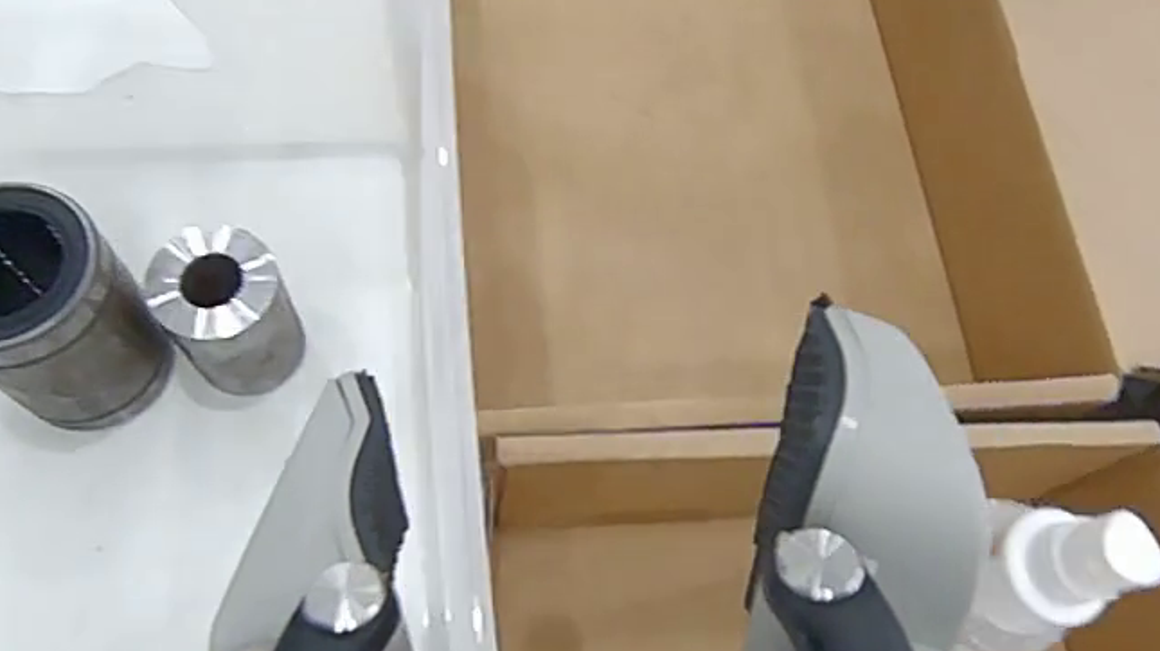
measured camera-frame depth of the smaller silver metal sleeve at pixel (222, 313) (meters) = 0.25
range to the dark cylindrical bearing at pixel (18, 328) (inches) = 9
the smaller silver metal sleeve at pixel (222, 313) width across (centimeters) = 4
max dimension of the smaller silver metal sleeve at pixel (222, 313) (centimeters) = 6
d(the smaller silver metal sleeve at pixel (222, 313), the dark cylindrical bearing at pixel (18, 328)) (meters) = 0.05
